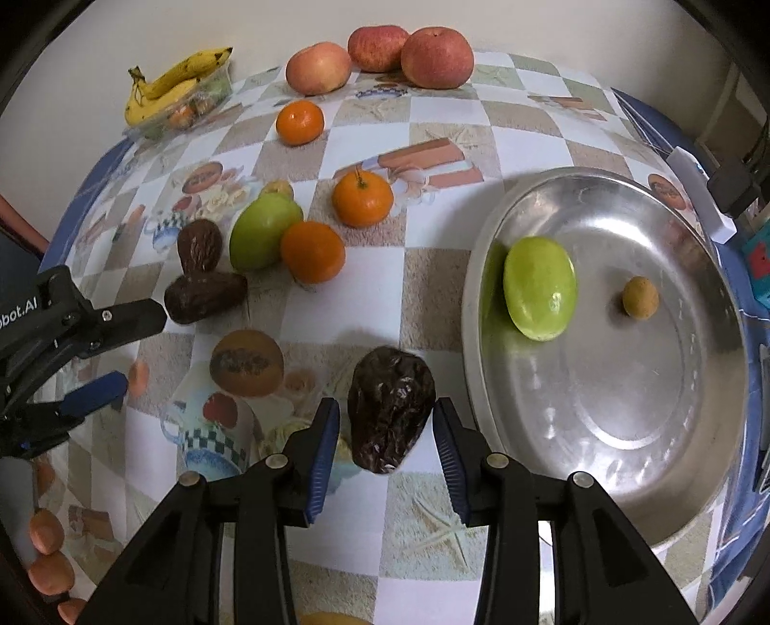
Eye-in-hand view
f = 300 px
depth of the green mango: 0.119 m.
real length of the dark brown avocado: 0.051 m.
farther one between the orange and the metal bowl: The orange.
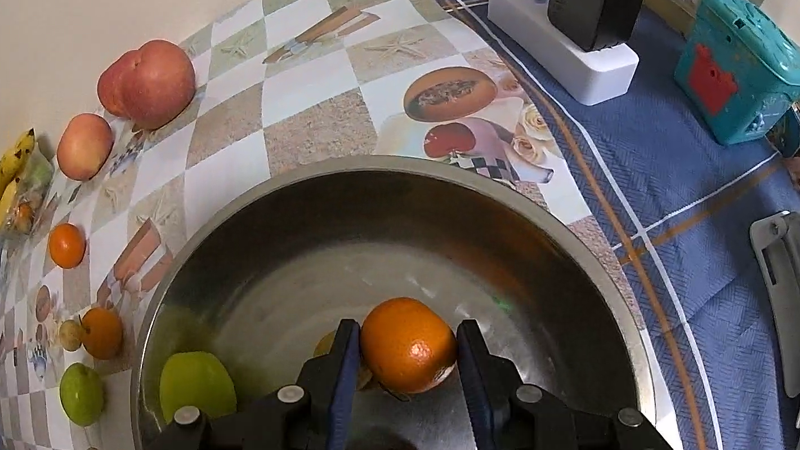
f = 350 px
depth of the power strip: 0.166 m.
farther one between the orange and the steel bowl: The steel bowl.
